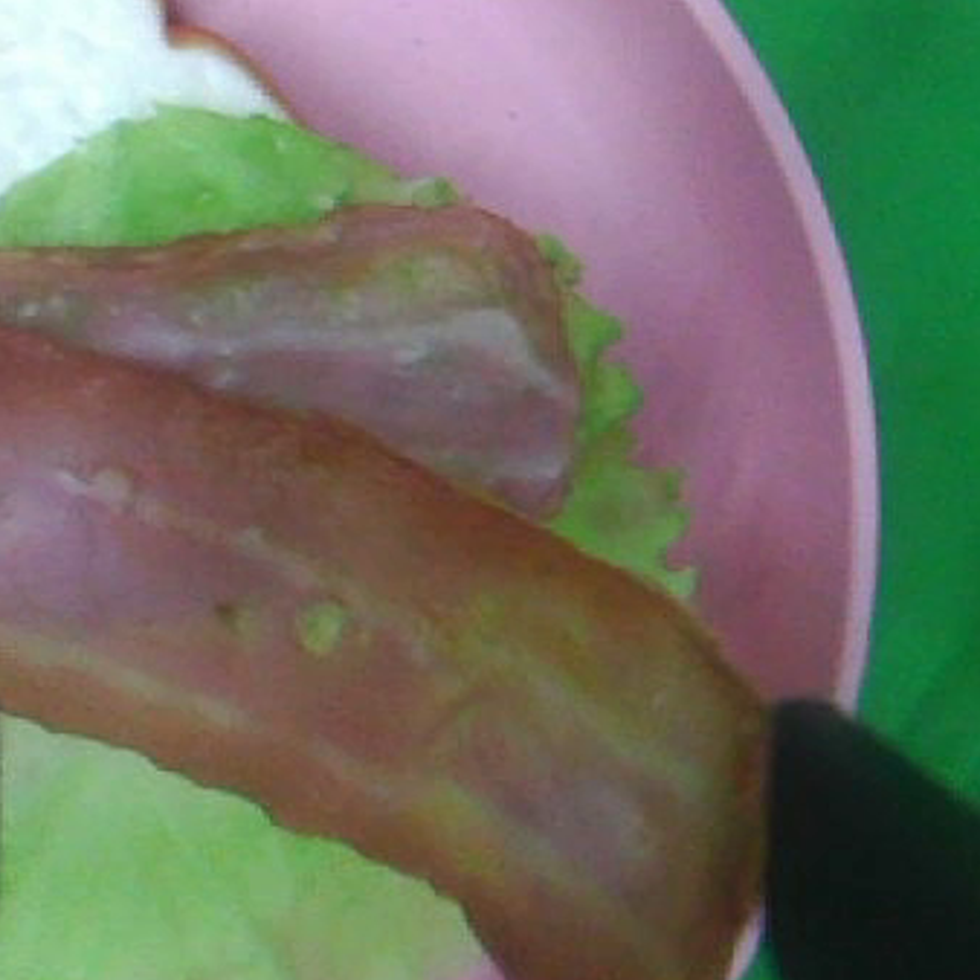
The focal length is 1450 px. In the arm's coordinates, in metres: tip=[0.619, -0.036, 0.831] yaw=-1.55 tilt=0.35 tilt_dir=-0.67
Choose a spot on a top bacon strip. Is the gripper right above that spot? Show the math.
Top bacon strip: at (247, 624)
Going straight down, the gripper lands at: (391, 801)
Gap right in the image ≈ -0.011 m
Gap up in the image ≈ 0.013 m
Image right, in the arm's axes = (cos(yaw), sin(yaw)) = (cos(-1.55), sin(-1.55)) = (0.021, -1.000)
Image up, in the arm's axes = (-sin(yaw), cos(yaw)) = (1.000, 0.021)
Move = gap right × image right + gap up × image up = -0.011 × (0.021, -1.000) + 0.013 × (1.000, 0.021) = (0.013, 0.011) m
New position = tip + move = (0.619, -0.036) + (0.013, 0.011) = (0.632, -0.025) m
Length of the move = √(0.013² + 0.011²) = 0.017 m
Lined up (within 0.02 m)? 0.017 < 0.02, so yes
